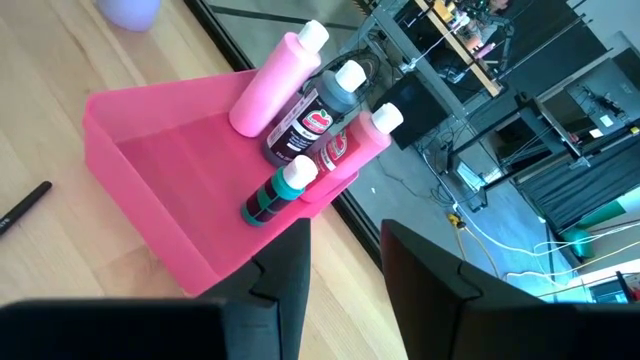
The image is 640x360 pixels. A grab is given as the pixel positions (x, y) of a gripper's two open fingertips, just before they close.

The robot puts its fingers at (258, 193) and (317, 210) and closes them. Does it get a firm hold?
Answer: No

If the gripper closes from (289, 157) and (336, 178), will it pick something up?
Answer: No

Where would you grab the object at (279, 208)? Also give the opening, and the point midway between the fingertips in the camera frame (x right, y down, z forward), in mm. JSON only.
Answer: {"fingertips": [[268, 163], [306, 204]], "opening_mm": 55, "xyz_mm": [-31, 6, 321]}

